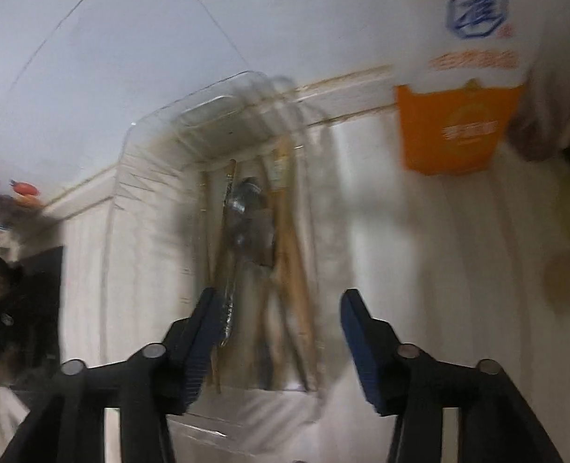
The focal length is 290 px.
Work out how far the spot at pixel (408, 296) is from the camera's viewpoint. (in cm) The depth is 20.4 cm.
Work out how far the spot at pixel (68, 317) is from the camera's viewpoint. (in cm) The depth is 33.6 cm.
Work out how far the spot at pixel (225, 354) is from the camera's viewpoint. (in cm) The depth is 24.1 cm.
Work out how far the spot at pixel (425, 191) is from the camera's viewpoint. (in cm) The depth is 21.8 cm.
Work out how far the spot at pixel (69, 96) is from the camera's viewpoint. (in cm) The depth is 18.2 cm.
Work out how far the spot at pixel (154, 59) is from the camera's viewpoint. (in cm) The depth is 17.5 cm.
